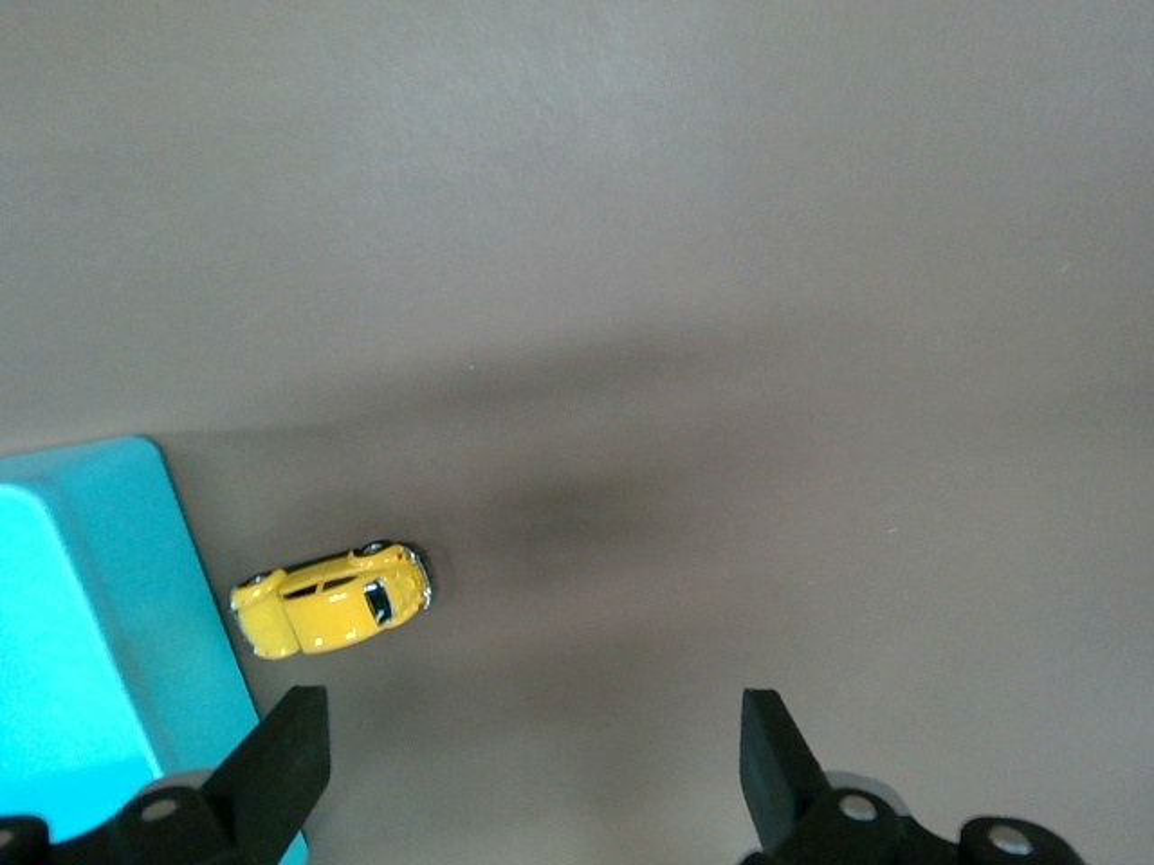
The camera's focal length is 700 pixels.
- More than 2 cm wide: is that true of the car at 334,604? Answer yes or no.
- yes
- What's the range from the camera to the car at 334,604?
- 14.8 in
